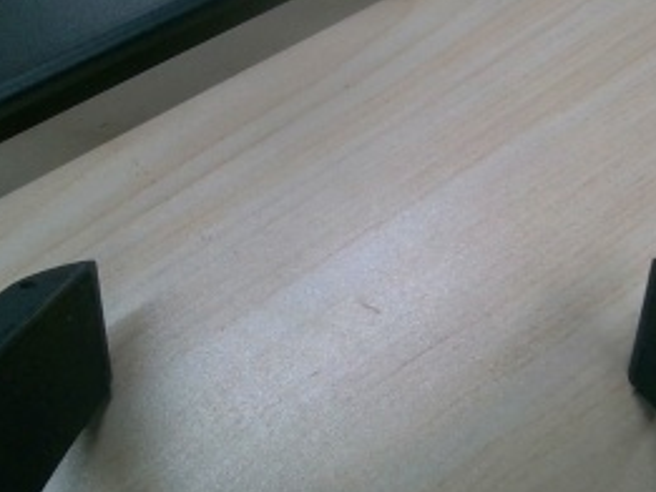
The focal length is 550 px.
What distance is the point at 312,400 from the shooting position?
10.4 cm

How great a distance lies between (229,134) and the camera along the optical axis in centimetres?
13.3

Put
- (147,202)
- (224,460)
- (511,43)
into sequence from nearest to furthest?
(224,460)
(147,202)
(511,43)

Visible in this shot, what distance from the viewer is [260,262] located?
0.385 feet

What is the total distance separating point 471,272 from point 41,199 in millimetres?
98

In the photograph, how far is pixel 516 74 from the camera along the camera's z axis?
0.144 meters

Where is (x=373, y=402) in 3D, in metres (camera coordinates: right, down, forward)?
(0.008, 0.030, 0.104)

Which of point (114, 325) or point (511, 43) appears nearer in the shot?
point (114, 325)

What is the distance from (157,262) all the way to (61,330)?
0.042m

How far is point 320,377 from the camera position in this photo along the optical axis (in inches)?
4.19

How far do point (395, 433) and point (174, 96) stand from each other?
9.7 cm

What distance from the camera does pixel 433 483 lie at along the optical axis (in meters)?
0.098

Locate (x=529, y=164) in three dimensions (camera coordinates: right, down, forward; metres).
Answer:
(0.048, -0.019, 0.131)

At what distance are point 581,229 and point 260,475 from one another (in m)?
0.086

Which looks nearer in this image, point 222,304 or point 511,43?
point 222,304

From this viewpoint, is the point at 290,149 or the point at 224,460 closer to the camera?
the point at 224,460

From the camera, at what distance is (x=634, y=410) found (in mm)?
105

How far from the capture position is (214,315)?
0.366ft

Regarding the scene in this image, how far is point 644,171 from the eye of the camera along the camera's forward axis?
5.13 inches

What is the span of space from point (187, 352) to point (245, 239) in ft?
0.090

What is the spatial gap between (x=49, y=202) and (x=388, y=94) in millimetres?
86

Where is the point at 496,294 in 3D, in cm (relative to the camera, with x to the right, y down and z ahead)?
(3.5, 1.0, 11.5)

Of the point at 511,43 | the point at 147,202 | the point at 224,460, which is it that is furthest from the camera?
the point at 511,43
